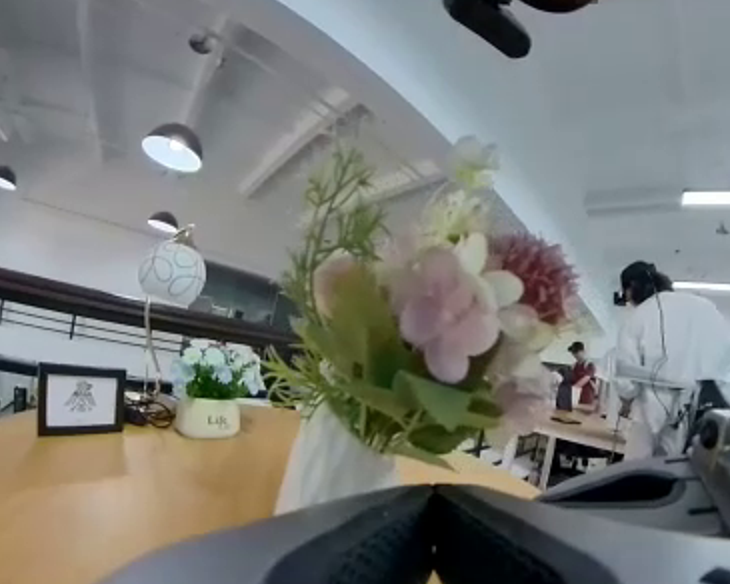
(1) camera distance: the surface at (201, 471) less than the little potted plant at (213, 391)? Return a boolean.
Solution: true
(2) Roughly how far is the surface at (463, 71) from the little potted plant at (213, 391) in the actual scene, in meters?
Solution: 1.785 m
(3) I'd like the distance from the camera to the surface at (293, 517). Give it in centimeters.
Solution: 7.7 cm
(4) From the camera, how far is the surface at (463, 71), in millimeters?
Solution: 1402 mm
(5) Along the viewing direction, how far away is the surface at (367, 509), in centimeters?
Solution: 7.9 cm
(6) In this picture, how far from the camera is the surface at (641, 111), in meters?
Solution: 1.573 m
